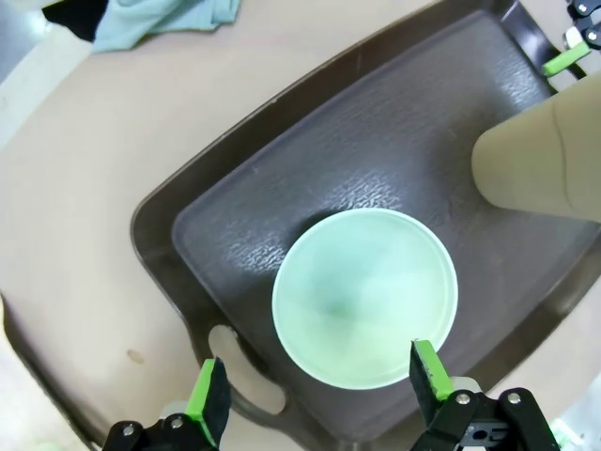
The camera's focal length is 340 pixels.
The mint green bowl at (365, 296) and pixel (248, 150): distance? A rough figure will do.
About 13 centimeters
Pixel (123, 280) from pixel (40, 297), distance? A rough figure will do.
About 8 centimeters
Is pixel (123, 280) further back in the scene than pixel (451, 273)?
Yes
Looking at this photo, what's the depth of the mint green bowl at (365, 296)? A rough figure will do.
About 22 centimeters
Determine whether pixel (271, 197) is located at a distance greater than 30 centimeters from the camera.
No
Quick one: depth of pixel (40, 297)? A rough figure will do.
About 22 centimeters
At what distance from the camera does pixel (166, 163) appear? A rough figure will do.
About 23 centimeters
